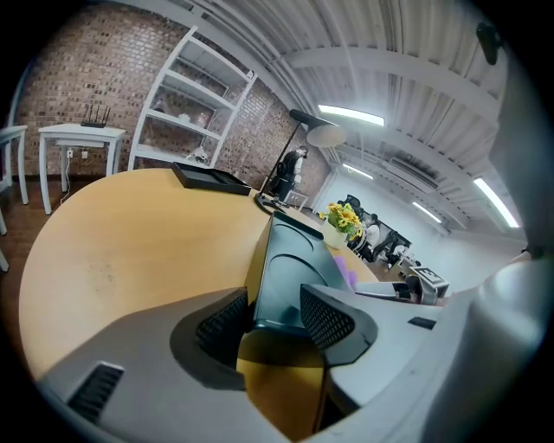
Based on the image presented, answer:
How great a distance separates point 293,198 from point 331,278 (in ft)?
12.933

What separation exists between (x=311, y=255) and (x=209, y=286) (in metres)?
0.146

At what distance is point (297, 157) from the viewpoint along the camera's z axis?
2306mm

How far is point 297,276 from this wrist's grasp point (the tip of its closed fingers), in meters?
0.034

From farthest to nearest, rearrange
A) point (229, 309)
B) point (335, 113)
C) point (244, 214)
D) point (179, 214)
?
1. point (335, 113)
2. point (244, 214)
3. point (179, 214)
4. point (229, 309)

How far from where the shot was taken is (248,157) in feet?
8.309

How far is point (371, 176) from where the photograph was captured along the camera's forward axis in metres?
3.845

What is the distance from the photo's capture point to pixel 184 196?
0.322 meters

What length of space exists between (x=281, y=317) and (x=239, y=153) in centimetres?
274.0

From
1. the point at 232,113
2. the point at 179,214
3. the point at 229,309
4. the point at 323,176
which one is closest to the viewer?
the point at 229,309

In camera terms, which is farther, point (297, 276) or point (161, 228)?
point (161, 228)

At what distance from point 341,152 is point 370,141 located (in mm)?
1437

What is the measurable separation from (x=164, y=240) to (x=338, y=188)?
5.450 meters

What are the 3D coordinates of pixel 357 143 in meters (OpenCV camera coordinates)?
(2.373, -2.246, 3.133)

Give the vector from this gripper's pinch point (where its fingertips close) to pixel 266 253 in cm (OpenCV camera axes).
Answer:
(-2.0, -1.4, 4.0)

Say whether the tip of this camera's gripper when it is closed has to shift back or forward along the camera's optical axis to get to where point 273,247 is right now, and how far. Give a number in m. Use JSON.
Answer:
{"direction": "forward", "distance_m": 0.049}

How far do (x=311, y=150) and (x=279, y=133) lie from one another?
158.5 centimetres

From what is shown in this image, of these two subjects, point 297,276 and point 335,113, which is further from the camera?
point 335,113

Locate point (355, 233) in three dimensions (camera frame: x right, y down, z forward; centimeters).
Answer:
(30.0, 5.0, 45.3)

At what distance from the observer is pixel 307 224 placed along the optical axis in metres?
0.665

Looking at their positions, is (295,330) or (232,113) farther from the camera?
(232,113)

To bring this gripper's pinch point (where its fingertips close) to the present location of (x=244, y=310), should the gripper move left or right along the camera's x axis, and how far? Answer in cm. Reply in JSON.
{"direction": "left", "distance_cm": 3.4}

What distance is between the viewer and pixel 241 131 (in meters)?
2.095

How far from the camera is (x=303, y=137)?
10.771ft

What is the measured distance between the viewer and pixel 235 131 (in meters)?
2.044

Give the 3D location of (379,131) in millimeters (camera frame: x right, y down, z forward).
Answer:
(2224, -1925, 2058)

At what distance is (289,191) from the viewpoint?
267.7 cm
